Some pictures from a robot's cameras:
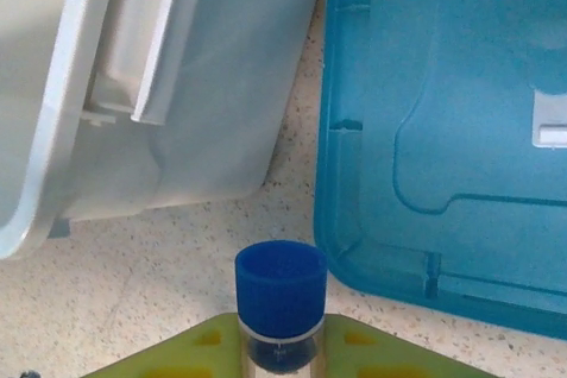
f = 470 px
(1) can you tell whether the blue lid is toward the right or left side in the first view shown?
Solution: right
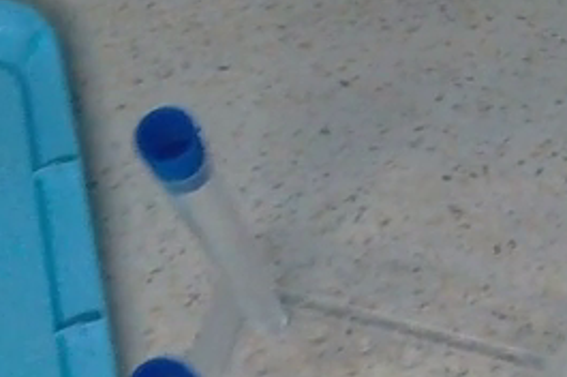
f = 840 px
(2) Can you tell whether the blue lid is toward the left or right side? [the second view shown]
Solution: left
